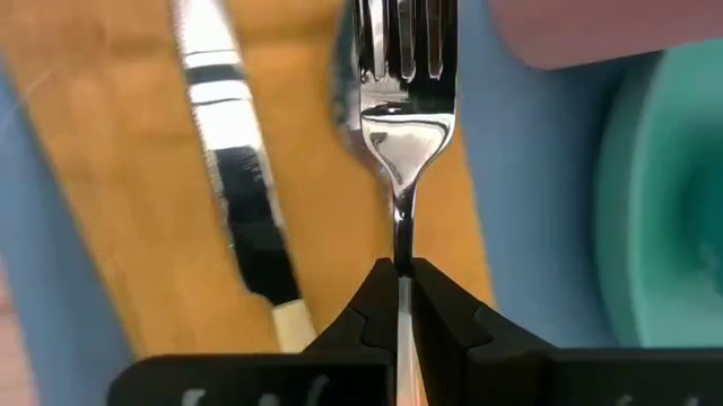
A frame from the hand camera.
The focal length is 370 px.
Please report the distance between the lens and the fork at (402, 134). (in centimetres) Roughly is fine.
Roughly 10 cm
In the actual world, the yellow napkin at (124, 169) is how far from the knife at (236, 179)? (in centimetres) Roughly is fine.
Roughly 3 cm
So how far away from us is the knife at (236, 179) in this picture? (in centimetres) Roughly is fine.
Roughly 12 cm
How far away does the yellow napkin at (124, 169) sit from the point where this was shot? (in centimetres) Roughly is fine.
Roughly 11 cm
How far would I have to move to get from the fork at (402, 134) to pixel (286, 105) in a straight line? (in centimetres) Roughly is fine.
Roughly 4 cm
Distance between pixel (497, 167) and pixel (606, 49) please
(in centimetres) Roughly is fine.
Roughly 6 cm
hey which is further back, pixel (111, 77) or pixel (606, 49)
Pixel (606, 49)
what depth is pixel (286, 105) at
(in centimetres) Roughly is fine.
Roughly 12 cm
